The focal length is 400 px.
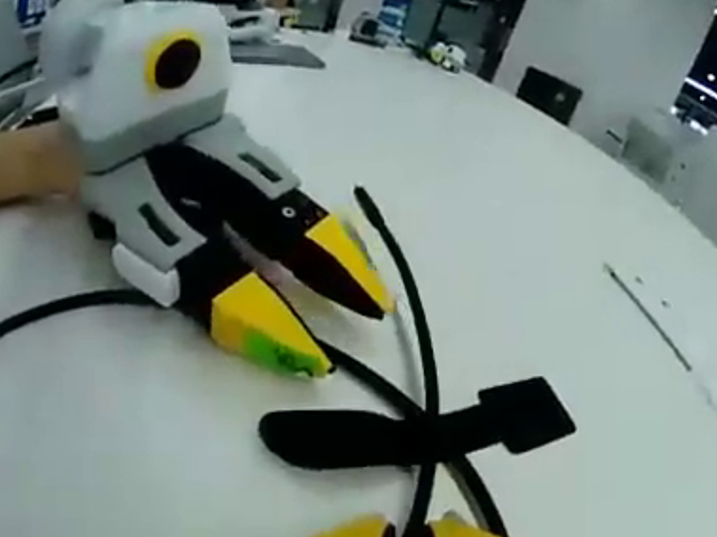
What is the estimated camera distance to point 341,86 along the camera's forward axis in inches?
23.76

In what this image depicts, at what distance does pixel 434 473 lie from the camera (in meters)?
0.129

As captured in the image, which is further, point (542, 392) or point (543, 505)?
point (542, 392)

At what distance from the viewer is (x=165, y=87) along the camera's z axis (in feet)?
0.458

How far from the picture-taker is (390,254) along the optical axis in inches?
9.36

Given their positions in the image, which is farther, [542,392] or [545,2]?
[545,2]

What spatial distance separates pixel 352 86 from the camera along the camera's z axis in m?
0.618

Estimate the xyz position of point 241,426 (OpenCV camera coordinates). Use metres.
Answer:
(-0.044, 0.056, 0.133)

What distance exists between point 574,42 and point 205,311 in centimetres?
318.2

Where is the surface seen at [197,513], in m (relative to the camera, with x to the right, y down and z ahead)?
(-0.055, 0.076, 0.103)

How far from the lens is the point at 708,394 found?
0.203m

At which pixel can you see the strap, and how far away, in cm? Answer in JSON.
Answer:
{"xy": [417, 430], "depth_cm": 14.1}

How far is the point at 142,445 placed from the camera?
117 mm

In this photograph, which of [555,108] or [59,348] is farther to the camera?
[555,108]

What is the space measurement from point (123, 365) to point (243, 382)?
5.3cm

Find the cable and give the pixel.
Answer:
(430, 358)

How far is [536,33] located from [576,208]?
301.7 cm

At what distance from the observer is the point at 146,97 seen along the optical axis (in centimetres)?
13.5

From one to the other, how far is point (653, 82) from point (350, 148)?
307.8 cm
